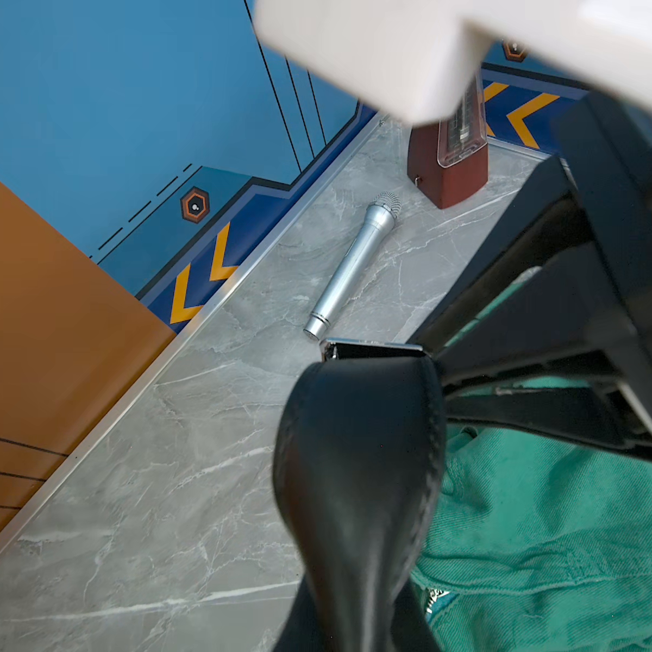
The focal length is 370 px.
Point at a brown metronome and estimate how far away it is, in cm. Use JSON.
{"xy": [446, 145], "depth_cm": 50.8}
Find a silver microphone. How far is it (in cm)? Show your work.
Pixel: (384, 209)
Edge pixels: (315, 338), (393, 193)
Size in pixels = √((393 − 315)² + (338 − 193)²) = 165 px
True size ≈ 23.3 cm
Distance from the camera = focal length × true size ÷ size in pixels = 370 × 23.3 ÷ 165 = 52.2 cm
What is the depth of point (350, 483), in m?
0.066
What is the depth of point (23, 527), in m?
0.436
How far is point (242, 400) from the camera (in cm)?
47.0
